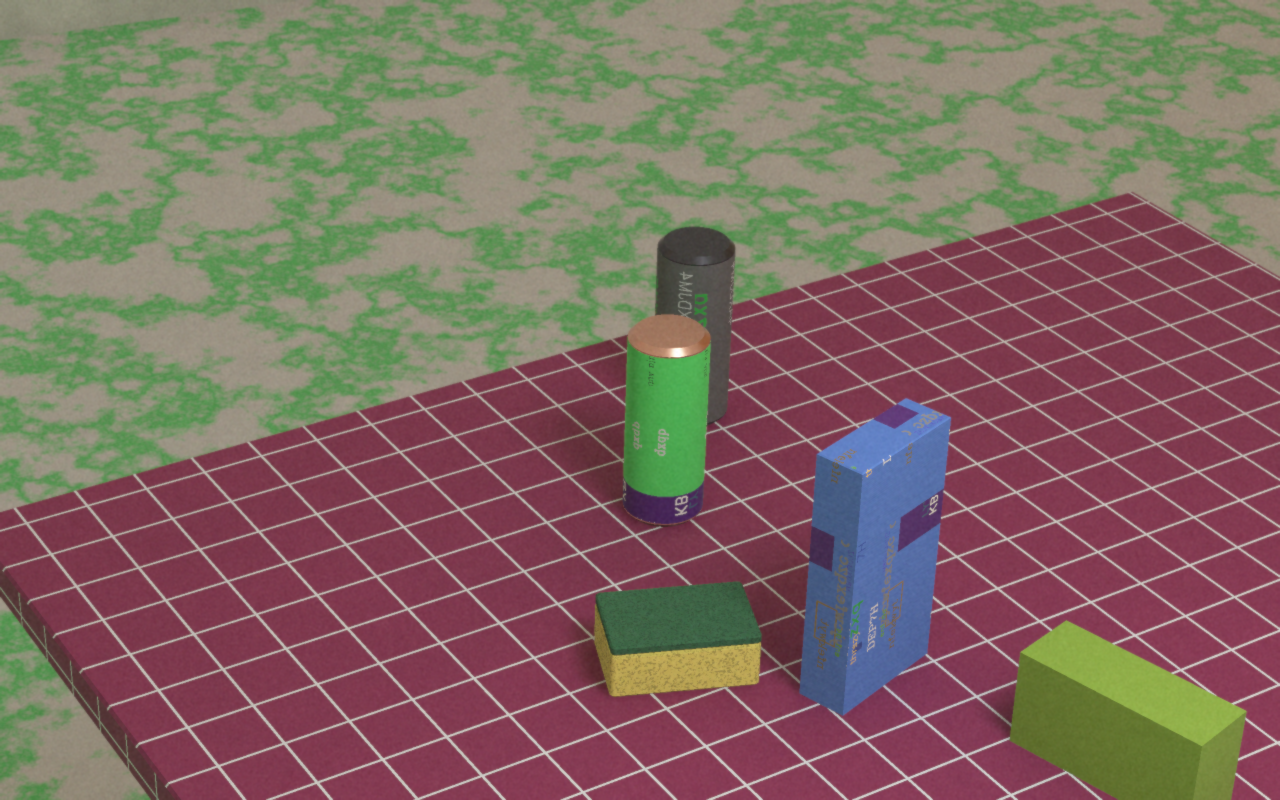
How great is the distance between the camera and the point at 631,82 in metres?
3.956

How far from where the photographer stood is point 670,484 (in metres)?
1.755

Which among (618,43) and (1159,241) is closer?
(1159,241)

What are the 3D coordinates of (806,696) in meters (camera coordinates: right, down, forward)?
(0.099, 0.177, 1.619)

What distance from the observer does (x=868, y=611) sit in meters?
1.582

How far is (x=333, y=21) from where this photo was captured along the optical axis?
412.0 cm

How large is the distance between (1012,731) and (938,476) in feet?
0.509

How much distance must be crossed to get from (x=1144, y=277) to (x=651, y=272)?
1.397 meters

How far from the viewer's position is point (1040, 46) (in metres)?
4.116

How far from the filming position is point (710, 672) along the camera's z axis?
1.616 meters

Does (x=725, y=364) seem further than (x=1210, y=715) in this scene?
Yes

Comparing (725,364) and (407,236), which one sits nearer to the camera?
(725,364)

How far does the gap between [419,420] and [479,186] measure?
1.787 m

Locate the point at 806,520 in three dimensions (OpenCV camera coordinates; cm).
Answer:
(11.0, 7.9, 178.8)

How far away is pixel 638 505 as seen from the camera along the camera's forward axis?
69.68 inches

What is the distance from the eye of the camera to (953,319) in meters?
2.033

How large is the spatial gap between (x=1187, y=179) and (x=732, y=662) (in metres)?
2.270
